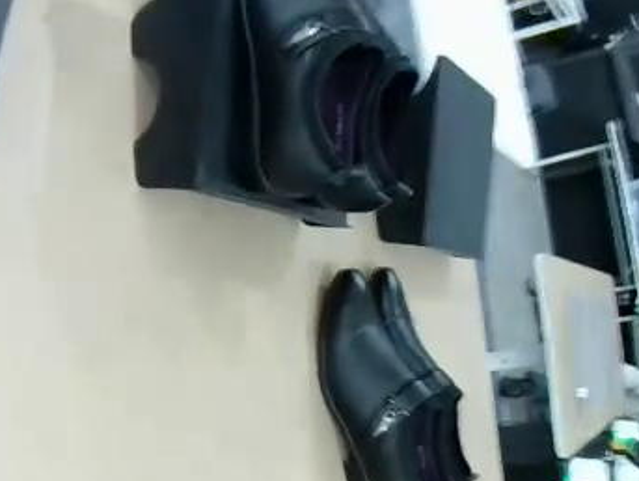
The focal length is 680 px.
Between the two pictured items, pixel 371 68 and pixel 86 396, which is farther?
pixel 371 68

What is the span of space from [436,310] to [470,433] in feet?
0.650

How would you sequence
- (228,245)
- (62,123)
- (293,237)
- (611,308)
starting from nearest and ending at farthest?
(62,123) < (228,245) < (293,237) < (611,308)

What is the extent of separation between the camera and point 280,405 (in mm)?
615

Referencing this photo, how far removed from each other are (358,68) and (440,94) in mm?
330

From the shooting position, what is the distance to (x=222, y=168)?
1.684 ft

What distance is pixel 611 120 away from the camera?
463.3 centimetres

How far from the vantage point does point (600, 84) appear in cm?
470.5

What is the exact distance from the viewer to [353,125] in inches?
20.90

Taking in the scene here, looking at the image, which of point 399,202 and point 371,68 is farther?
point 399,202

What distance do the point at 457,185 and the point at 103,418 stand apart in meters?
0.582

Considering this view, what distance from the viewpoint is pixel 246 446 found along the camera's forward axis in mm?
565

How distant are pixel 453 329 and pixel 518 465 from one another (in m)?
1.064

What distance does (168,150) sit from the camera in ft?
1.685

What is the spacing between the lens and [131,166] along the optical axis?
0.526 m

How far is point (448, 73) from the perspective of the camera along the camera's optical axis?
0.842 metres

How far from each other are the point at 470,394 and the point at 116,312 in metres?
0.659

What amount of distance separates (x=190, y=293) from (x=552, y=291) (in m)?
1.574

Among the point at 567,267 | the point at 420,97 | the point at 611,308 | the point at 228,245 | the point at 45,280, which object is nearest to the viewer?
the point at 45,280

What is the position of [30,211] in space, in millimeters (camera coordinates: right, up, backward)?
(-198, 24, -437)

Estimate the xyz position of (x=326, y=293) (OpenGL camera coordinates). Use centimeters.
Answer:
(0.8, -5.6, -72.0)

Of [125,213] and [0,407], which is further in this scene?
[125,213]

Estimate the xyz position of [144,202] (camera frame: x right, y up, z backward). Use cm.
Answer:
(-14.0, 3.2, -53.1)
